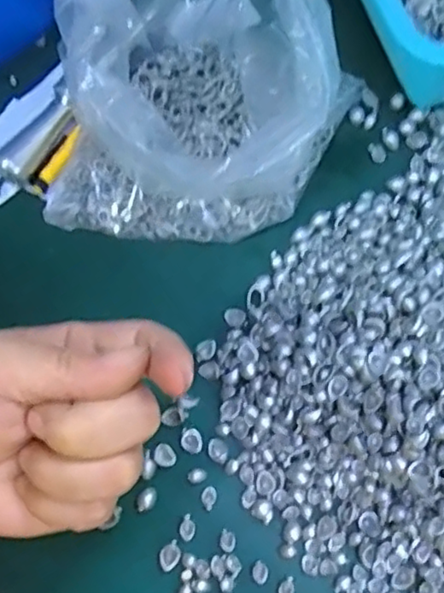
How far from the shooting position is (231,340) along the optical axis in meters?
0.354

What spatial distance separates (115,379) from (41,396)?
1.08 inches

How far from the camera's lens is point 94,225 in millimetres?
389

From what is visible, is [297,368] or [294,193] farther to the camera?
[294,193]

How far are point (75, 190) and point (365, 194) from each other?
0.173m

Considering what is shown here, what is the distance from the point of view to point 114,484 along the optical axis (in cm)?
22.3

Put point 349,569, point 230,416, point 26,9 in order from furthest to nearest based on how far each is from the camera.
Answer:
point 26,9, point 230,416, point 349,569

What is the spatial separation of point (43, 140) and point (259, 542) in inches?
10.58

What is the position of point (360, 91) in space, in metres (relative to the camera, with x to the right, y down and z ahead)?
(0.089, -0.126, 0.412)

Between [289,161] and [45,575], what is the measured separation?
0.248 metres

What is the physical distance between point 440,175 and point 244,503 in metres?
0.227

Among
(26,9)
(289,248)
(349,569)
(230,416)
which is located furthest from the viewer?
(26,9)

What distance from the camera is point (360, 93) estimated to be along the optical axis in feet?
1.351

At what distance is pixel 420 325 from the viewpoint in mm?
310

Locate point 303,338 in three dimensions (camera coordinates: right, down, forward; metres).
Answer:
(0.043, 0.023, 0.325)

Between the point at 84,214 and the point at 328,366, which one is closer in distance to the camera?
the point at 328,366

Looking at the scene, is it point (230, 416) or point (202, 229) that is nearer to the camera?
point (230, 416)

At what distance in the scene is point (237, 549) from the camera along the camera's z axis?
30.8 centimetres

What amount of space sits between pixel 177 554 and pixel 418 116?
30.0 centimetres

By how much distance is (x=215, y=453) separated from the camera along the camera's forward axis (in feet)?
1.073

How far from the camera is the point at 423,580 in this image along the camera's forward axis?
0.957 ft

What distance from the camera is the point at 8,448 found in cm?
22.6

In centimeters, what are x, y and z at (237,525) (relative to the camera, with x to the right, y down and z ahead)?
(0.8, 12.1, 31.3)
